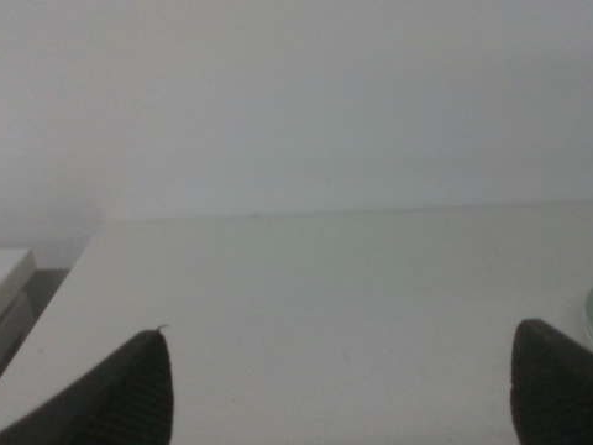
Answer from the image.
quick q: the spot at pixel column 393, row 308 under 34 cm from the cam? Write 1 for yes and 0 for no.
0
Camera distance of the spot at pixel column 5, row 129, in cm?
60.3 cm
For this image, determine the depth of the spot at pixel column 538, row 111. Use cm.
60.9 cm
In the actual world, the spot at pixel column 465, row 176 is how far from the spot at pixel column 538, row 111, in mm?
105 mm
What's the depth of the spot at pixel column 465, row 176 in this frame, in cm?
64.0 cm
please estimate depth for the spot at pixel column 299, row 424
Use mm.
358 mm
